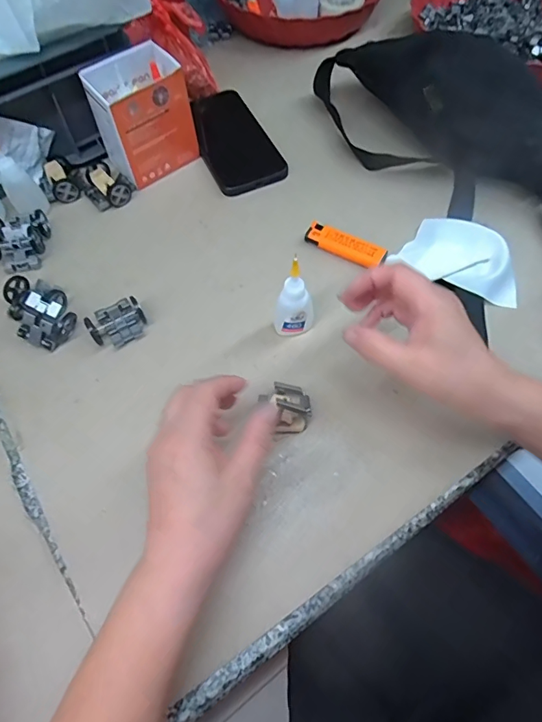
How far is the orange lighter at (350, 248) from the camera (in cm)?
44.3
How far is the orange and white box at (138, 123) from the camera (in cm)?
47.9
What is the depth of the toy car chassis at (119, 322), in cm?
40.4
